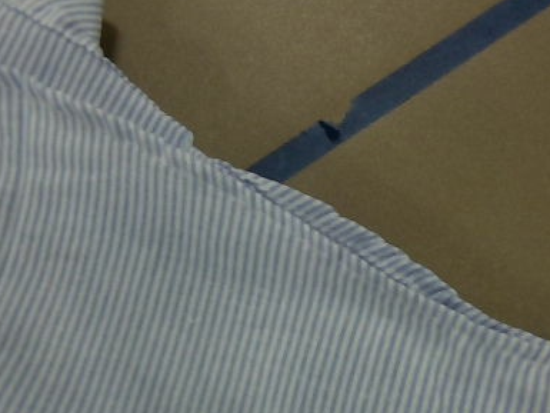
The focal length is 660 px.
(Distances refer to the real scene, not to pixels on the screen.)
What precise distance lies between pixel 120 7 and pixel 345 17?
2.83 inches

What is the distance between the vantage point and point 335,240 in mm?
177

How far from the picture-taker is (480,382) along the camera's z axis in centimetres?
15.9

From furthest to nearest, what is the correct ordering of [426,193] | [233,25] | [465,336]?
[233,25] → [426,193] → [465,336]

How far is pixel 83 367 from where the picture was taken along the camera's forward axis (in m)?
0.17

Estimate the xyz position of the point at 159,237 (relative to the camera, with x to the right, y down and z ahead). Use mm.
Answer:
(-31, 9, 184)

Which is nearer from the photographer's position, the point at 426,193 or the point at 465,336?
the point at 465,336

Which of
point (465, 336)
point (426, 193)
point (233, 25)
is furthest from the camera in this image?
point (233, 25)

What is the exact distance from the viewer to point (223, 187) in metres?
0.18

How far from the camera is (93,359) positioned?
0.17 metres

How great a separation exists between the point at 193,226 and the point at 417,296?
0.06 meters

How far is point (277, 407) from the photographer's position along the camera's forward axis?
166 mm

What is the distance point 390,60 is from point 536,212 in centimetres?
6.3

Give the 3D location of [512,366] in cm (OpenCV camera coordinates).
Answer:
(5.9, 4.0, 15.8)

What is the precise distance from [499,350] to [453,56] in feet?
0.29

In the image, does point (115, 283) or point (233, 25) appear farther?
point (233, 25)

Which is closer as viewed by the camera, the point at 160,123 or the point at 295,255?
the point at 295,255

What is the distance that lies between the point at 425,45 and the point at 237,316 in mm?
98

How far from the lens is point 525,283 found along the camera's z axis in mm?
174

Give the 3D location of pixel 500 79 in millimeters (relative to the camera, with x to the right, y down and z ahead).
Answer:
(66, -38, 192)

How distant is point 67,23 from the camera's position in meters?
0.21

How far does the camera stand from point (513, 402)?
15.5 centimetres

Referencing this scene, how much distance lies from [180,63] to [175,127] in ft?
0.08
